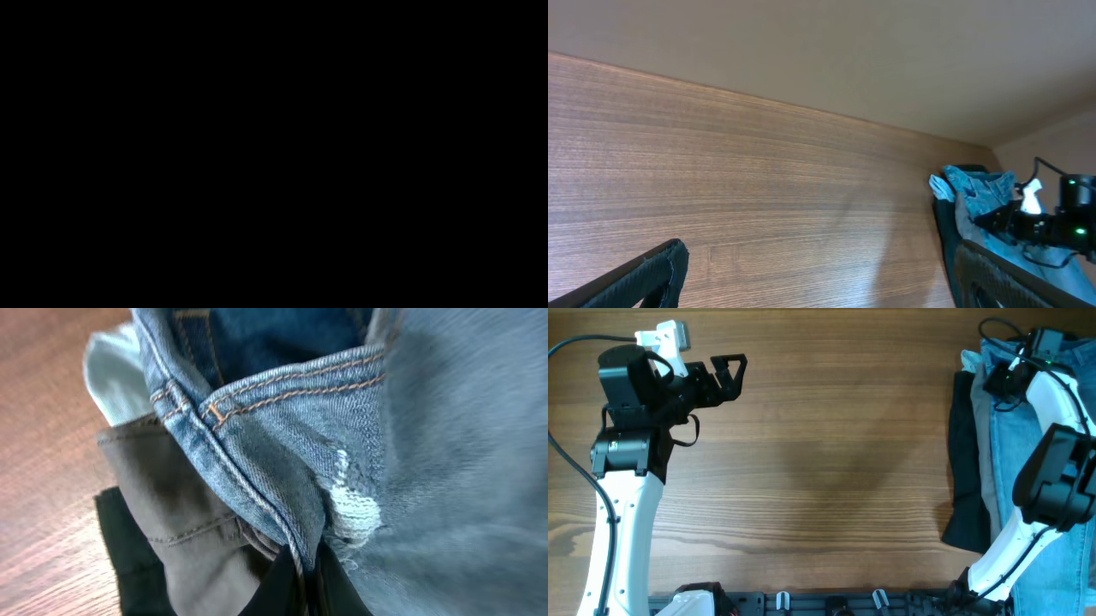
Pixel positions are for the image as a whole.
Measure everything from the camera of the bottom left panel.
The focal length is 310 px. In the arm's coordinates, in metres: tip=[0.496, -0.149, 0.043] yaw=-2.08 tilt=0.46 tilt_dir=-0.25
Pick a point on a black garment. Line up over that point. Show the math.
Black garment: pixel (145, 581)
Where the gripper would land: (318, 520)
Gap right in the image ≈ -0.071 m
Gap up in the image ≈ -0.023 m
Image right, in the arm's axes = (cos(yaw), sin(yaw)) = (cos(-2.08), sin(-2.08)) = (-0.487, -0.873)
Image up, in the arm's axes = (-sin(yaw), cos(yaw)) = (0.873, -0.487)
Move = gap right * image right + gap up * image up = -0.071 * (-0.487, -0.873) + (-0.023) * (0.873, -0.487) = (0.014, 0.073) m
Goal = tip + move = (0.496, -0.149) + (0.014, 0.073) = (0.510, -0.076) m
Distance to move = sqrt(0.014^2 + 0.073^2) = 0.074 m
Lined up already (within 0.02 m)? 0.074 >= 0.02, so no
